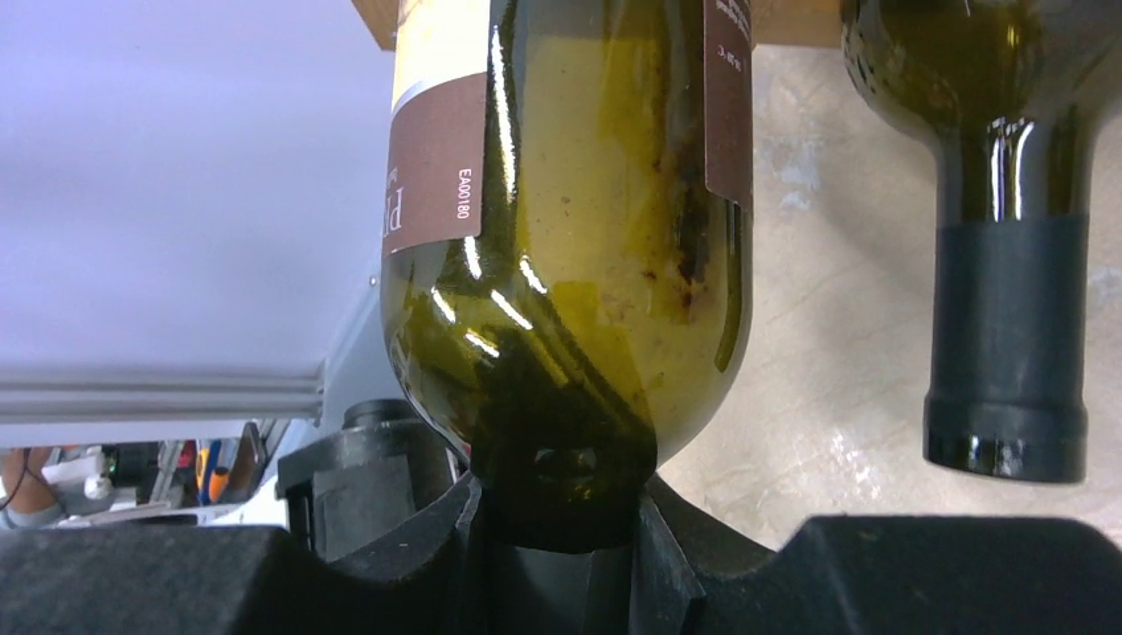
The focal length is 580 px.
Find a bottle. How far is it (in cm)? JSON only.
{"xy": [566, 310], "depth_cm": 8.7}
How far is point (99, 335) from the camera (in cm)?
46.6
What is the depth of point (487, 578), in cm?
8.4
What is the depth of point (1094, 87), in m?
0.114
